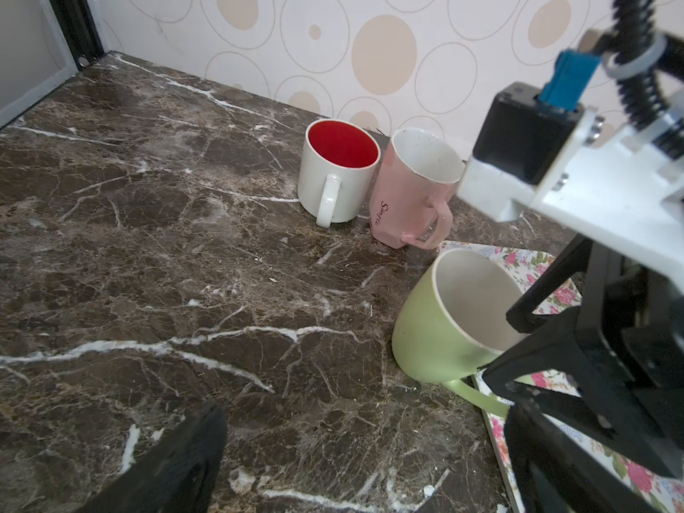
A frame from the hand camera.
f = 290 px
The camera's distance to the pink mug near <409, 190> comes out to 26.8 centimeters.
The estimated distance from the point at <525, 39> to the point at <282, 186> is 43.5 centimeters.
The camera is separated from the point at <250, 152> by 39.1 centimeters.
From the viewpoint of this photo, the point at <322, 185> is 30.5 centimeters away.
The depth at the point at <171, 167> is 34.3 centimeters.
Seen from the camera, the point at <452, 435> lies at a depth of 24.4 centimeters.
Seen from the camera, the point at <282, 186> lies at a depth of 36.9 centimeters.
